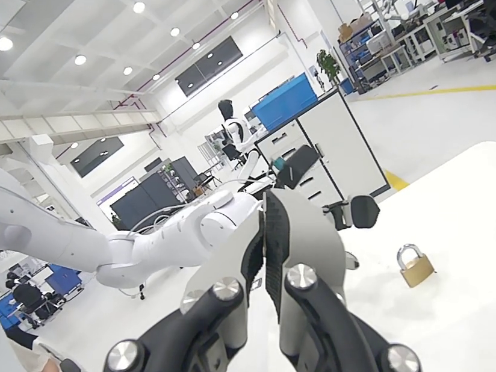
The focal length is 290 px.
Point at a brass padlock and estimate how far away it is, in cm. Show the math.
Location: (417, 269)
Edge pixels: (401, 271), (425, 255)
Size in the image = √((425 − 401)² + (271 − 255)²) = 29 px
Actual size ≈ 4.3 cm
Depth = focal length × actual size / size in the image = 290 × 4.3 / 29 = 43.0 cm
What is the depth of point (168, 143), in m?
6.084
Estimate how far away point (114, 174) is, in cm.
592.5
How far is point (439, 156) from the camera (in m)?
2.276
